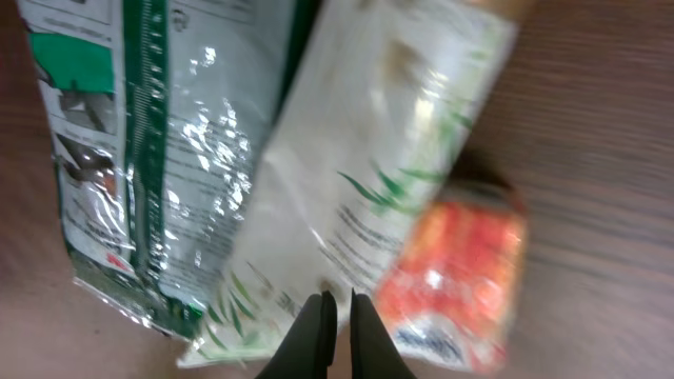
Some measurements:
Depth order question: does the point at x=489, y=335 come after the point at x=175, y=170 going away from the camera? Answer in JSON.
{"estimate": false}

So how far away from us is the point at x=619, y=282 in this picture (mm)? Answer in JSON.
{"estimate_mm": 132}

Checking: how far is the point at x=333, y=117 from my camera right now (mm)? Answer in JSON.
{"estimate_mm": 105}

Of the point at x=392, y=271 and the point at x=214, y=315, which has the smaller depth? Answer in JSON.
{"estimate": "point at x=392, y=271"}

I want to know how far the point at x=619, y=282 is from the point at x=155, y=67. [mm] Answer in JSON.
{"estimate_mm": 204}

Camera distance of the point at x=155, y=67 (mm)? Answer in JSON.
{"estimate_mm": 139}

